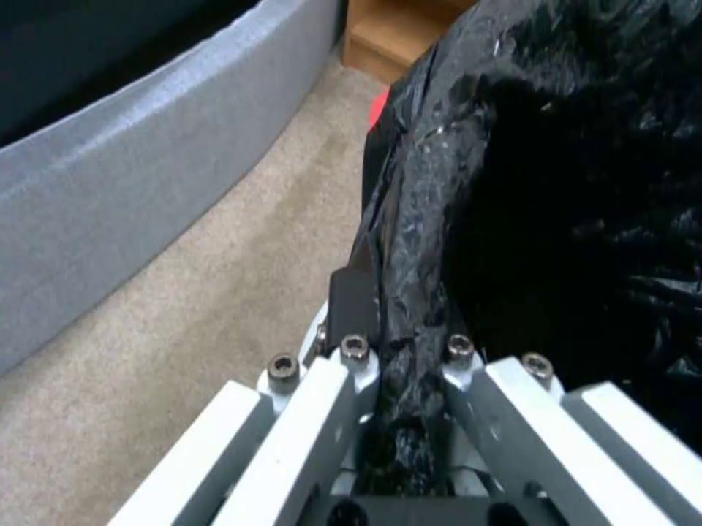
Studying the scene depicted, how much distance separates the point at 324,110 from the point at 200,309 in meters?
0.421

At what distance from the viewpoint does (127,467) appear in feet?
1.321

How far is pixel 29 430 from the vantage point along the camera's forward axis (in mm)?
406

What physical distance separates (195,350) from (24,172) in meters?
0.234

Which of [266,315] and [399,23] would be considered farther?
[399,23]

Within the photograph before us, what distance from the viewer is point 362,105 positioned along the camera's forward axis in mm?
795

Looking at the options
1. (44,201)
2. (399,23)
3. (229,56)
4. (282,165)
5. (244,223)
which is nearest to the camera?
(44,201)

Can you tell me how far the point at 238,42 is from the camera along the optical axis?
53.2 cm

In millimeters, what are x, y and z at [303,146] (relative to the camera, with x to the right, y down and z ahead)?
(-95, -173, 703)

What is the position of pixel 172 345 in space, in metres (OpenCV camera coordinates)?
(-0.241, 0.083, 0.478)

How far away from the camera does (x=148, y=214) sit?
492 millimetres

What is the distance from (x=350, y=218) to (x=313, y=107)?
9.66 inches

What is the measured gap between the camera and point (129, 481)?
39.7cm

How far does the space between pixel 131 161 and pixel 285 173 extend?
0.270 meters

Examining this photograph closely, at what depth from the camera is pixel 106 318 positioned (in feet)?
1.579

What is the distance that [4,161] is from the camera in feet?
1.153

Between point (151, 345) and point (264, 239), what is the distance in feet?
0.659

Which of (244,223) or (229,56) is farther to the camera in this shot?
(244,223)

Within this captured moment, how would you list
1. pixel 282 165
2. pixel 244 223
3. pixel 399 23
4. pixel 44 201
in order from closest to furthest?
pixel 44 201
pixel 244 223
pixel 282 165
pixel 399 23

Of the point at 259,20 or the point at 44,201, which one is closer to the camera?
the point at 44,201

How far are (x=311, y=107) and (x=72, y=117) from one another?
453 millimetres

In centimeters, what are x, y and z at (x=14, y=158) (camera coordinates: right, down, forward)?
(-34.0, -7.9, 35.7)

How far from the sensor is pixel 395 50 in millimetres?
809
